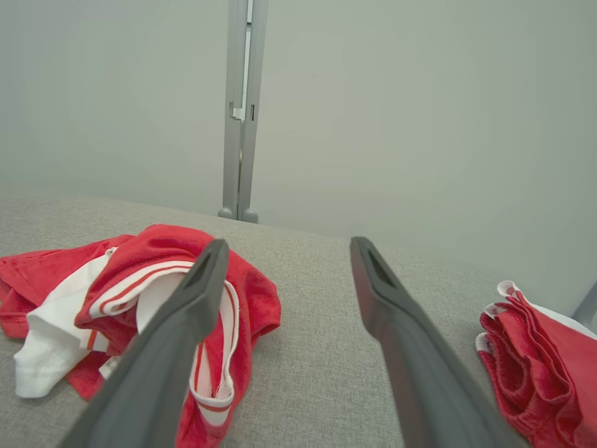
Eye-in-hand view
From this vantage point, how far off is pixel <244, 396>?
~8.6in
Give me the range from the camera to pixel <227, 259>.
~4.1in
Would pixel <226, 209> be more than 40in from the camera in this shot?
No
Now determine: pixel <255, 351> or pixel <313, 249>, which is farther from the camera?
Pixel <313, 249>
